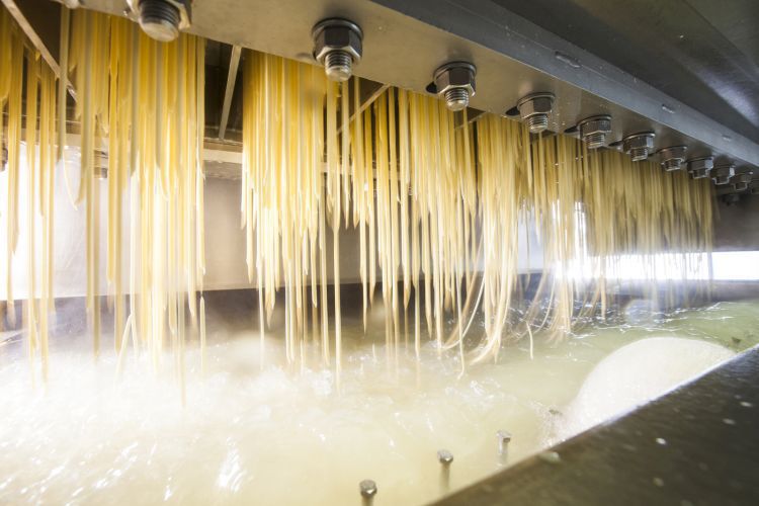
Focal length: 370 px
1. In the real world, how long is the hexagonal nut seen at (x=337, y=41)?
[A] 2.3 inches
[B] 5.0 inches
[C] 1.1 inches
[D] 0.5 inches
C
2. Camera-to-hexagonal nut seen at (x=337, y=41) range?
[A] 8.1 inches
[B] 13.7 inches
A
